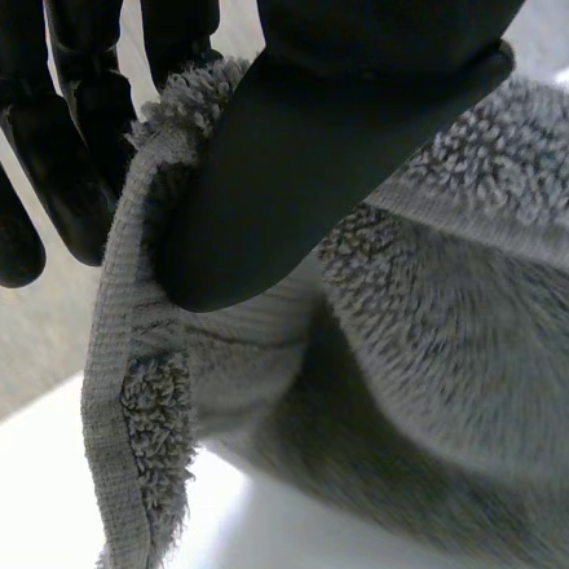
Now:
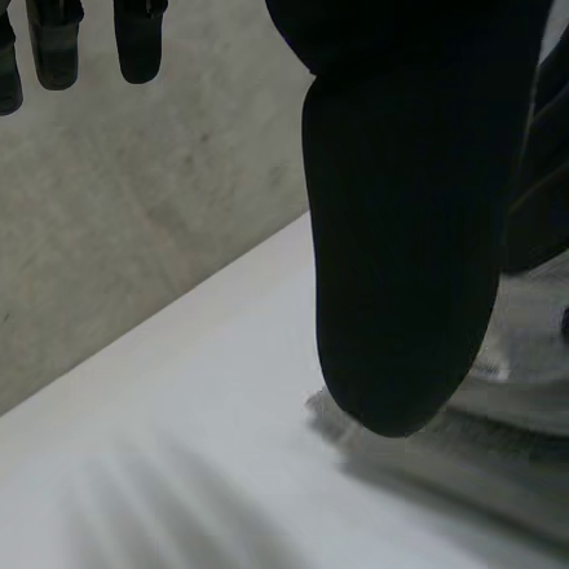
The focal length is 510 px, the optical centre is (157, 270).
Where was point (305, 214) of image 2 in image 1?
hidden
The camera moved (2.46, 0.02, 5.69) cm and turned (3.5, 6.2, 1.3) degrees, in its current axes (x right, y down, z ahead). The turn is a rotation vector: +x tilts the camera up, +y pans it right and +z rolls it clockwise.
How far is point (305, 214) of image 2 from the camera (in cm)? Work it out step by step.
Same point in image 1: hidden, so can't triangulate
Estimated depth ~ 74.9 cm
